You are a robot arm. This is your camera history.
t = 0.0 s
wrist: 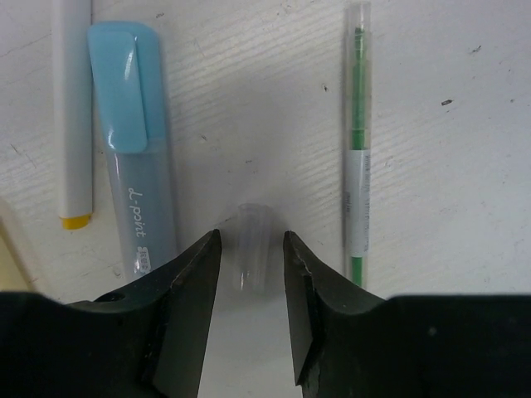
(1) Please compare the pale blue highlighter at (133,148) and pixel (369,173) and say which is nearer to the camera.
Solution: The pale blue highlighter at (133,148)
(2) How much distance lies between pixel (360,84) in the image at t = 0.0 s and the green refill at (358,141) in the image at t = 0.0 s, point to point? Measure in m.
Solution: 0.023 metres
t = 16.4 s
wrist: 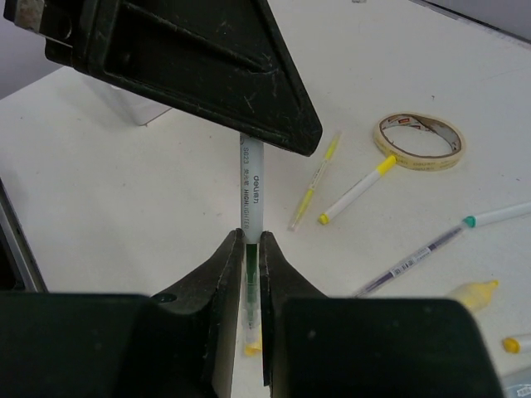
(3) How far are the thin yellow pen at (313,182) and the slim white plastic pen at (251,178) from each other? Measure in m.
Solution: 0.251 metres
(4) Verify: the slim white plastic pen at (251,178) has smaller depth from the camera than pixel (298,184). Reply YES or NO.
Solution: YES
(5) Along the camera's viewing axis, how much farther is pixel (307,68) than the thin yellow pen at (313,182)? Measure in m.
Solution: 0.116 metres
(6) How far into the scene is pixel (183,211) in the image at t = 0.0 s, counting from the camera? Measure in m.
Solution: 0.145 metres
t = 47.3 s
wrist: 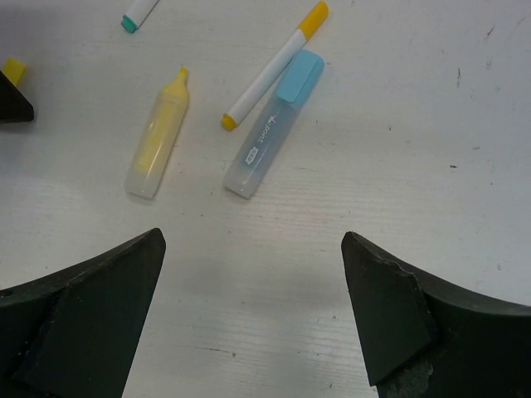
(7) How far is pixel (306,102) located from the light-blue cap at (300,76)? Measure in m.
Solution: 0.020 metres
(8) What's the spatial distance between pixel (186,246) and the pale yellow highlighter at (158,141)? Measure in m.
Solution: 0.079 metres
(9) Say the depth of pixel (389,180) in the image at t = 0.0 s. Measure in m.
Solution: 0.144 metres
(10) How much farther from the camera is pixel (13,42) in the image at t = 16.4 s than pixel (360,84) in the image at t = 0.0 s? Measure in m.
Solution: 0.429 metres
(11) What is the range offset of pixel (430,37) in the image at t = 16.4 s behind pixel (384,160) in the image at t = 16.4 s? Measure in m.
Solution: 0.115 metres
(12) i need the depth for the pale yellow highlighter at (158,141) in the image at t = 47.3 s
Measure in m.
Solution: 0.236 metres
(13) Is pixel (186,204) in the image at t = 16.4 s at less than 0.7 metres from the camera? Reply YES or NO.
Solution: YES
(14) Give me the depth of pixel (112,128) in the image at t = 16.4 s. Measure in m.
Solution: 0.487 metres
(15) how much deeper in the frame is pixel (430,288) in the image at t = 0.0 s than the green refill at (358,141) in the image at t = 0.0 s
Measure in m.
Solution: 0.025 metres
